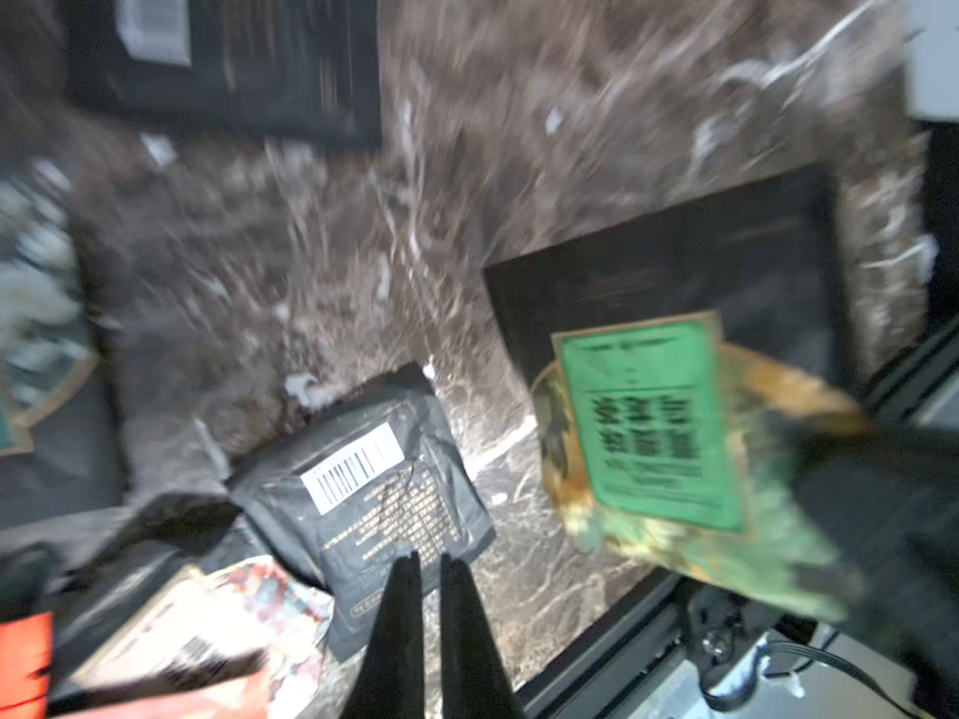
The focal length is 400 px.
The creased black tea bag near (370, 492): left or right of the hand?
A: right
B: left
B
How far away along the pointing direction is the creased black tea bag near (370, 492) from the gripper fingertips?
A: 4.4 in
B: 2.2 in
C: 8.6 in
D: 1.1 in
B
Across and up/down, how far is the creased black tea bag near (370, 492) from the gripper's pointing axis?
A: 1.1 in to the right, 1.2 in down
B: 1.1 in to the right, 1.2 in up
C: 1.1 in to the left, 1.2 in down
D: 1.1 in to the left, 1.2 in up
C
